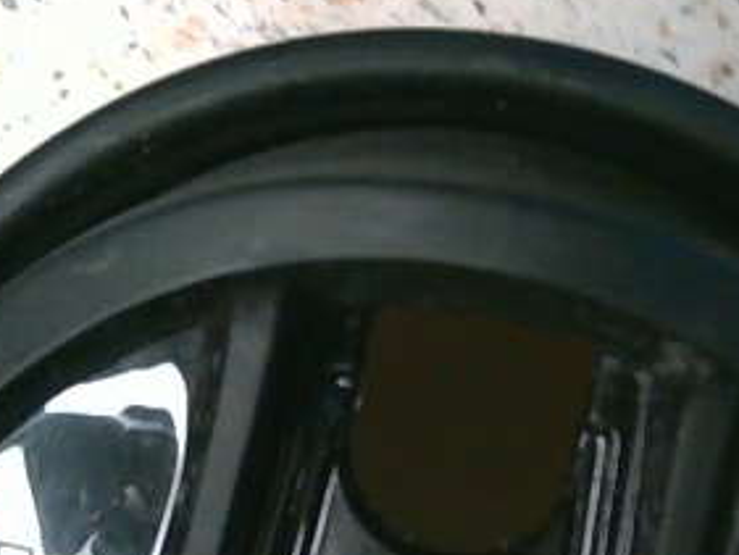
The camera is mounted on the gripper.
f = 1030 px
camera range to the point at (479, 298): 2.4 inches
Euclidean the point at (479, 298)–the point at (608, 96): 0.6 inches
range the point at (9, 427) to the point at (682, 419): 1.6 inches
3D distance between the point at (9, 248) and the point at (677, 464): 1.8 inches
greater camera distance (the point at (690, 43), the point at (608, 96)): the point at (690, 43)
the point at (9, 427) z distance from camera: 2.6 inches
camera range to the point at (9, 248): 2.8 inches
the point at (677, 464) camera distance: 2.4 inches
